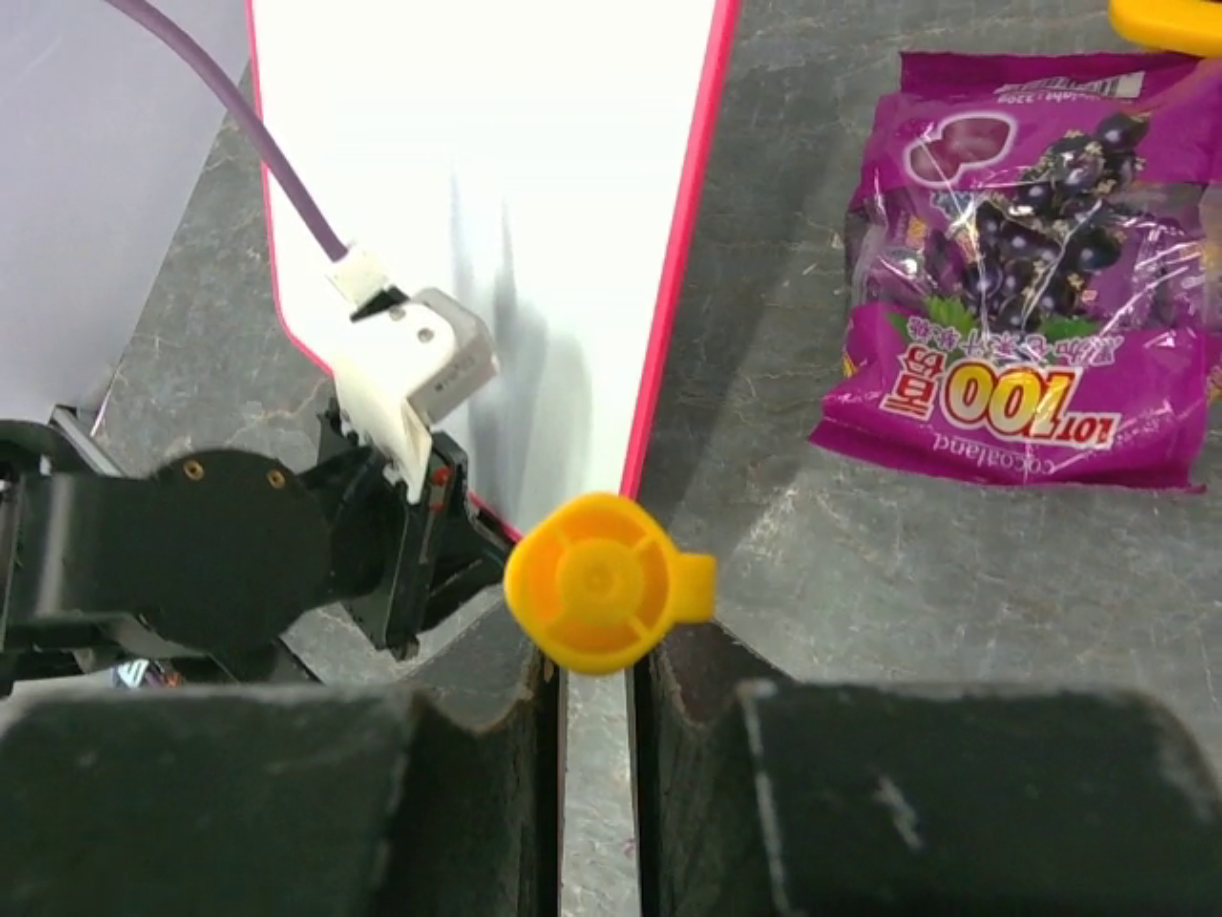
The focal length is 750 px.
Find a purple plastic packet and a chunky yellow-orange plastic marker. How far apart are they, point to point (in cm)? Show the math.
Purple plastic packet: at (1033, 342), depth ≈ 26.3 cm
Chunky yellow-orange plastic marker: at (600, 583), depth ≈ 8.3 cm
Difference across the image ≈ 16.2 cm
Depth difference = 26.3 - 8.3 = 18.0 cm
Total distance = sqrt(difference across the image^2 + depth difference^2) = sqrt(16.2^2 + 18.0^2) = 24.2 cm
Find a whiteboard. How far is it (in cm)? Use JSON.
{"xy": [583, 113], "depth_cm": 26.1}
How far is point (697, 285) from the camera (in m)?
0.40
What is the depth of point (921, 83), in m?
0.30
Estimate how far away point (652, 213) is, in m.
0.25
